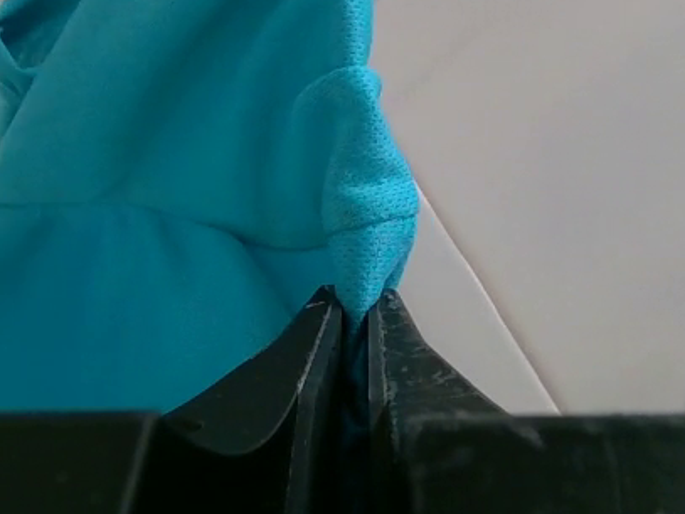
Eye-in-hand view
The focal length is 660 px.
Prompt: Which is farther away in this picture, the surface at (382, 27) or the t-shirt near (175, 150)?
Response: surface at (382, 27)

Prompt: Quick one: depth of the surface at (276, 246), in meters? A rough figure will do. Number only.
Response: 0.16

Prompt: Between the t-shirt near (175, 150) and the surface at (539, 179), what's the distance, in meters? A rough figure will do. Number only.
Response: 0.54

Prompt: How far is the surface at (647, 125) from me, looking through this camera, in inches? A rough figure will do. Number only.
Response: 23

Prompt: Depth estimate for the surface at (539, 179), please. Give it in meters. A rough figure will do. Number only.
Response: 0.65

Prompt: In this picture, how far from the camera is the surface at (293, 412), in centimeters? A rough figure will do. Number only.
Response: 8

